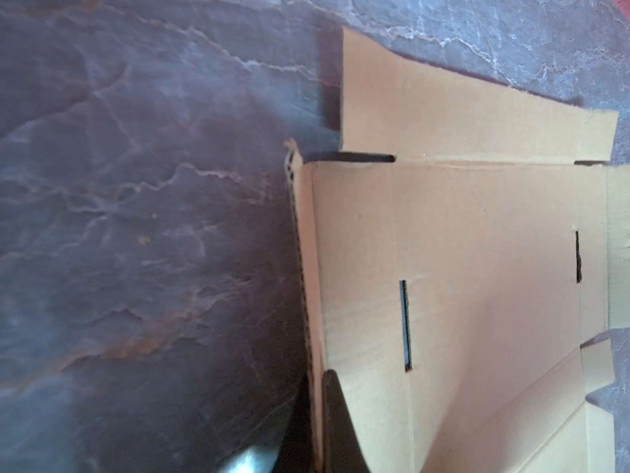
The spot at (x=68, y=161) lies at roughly 6.9 cm from the camera.
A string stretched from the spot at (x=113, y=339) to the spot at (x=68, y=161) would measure 4.5 cm.
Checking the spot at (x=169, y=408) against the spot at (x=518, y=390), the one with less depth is the spot at (x=169, y=408).
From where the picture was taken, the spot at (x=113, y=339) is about 7.4 cm away.
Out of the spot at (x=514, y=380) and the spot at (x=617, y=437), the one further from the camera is the spot at (x=617, y=437).
